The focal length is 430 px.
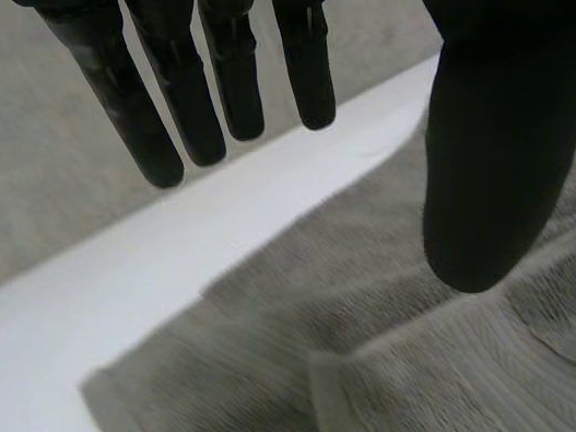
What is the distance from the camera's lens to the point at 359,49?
0.72 metres

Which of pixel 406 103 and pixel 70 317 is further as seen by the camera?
pixel 406 103

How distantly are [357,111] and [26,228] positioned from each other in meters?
0.51

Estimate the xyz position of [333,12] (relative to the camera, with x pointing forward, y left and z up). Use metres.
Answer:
(0.683, -0.073, 0.323)

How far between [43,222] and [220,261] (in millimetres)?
301

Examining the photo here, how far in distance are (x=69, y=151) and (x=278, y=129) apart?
30.4 centimetres

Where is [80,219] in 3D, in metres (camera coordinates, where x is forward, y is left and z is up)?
(0.615, 0.294, -0.005)

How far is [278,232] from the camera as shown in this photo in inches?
18.49

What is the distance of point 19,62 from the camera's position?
0.54 meters

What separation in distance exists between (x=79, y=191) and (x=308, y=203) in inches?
13.11

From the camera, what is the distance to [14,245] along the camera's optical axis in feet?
1.94

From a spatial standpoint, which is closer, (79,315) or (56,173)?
(79,315)

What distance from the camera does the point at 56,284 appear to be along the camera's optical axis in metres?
0.54

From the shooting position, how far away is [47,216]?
1.960 feet

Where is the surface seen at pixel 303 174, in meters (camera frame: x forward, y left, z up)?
(0.561, -0.020, 0.054)

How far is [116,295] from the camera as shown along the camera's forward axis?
0.47 meters

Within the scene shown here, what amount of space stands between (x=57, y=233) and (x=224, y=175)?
246 mm

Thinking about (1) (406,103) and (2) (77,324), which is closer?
(2) (77,324)

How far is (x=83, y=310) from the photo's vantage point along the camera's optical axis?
46.3 centimetres

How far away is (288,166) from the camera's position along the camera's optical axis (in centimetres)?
59.6

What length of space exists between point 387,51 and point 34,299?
25.61 inches
